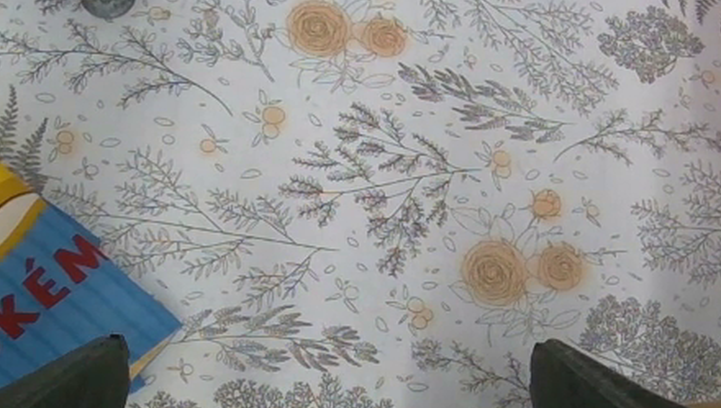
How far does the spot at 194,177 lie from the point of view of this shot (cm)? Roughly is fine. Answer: 39
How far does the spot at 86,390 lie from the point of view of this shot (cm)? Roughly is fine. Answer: 12
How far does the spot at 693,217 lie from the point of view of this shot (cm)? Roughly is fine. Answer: 44
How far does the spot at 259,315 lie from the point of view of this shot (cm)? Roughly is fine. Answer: 38
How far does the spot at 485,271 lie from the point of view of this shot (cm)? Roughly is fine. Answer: 41
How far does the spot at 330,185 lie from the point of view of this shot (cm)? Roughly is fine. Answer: 41
